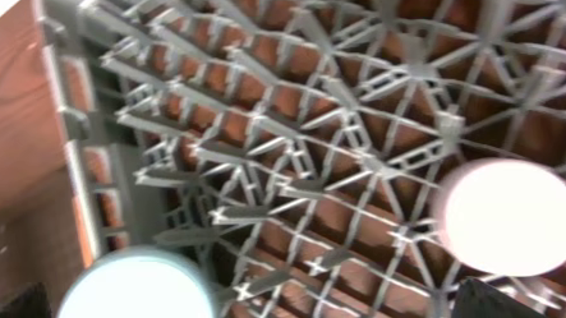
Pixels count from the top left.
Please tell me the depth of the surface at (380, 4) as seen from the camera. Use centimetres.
Its depth is about 30.0 cm.
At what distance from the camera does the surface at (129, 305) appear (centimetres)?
Its depth is about 26.1 cm.
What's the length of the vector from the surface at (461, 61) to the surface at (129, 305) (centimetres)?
About 29.3 cm, straight-line.
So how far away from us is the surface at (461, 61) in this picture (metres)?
Looks like 0.319 m.
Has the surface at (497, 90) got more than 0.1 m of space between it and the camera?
yes
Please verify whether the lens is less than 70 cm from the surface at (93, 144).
yes
